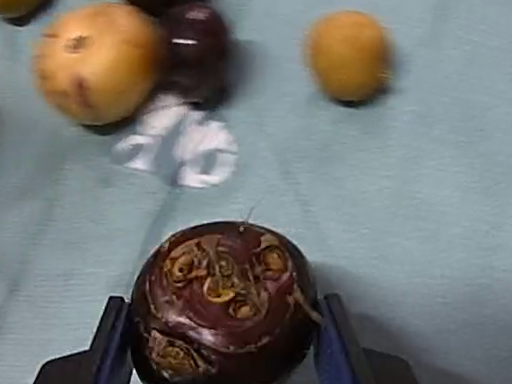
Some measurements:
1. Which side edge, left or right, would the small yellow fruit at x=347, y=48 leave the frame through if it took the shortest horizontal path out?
Right.
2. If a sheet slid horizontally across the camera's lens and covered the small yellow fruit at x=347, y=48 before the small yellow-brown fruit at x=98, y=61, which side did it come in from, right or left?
Right.
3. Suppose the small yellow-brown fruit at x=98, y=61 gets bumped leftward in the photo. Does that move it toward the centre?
No.
